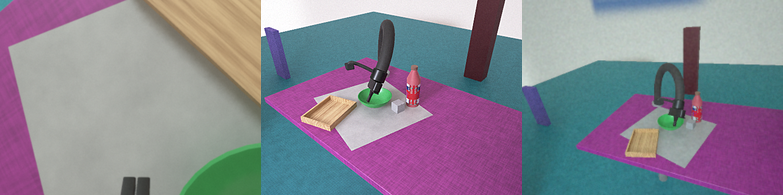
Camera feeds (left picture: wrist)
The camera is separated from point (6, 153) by 11.3 inches.
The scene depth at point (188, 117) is 8.2 inches.
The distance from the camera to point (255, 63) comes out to 7.3 inches.
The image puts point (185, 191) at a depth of 6.5 inches.
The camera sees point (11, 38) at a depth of 11.1 inches.
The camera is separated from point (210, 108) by 7.9 inches.
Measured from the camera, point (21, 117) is 10.9 inches away.
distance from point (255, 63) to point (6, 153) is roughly 11.2 inches
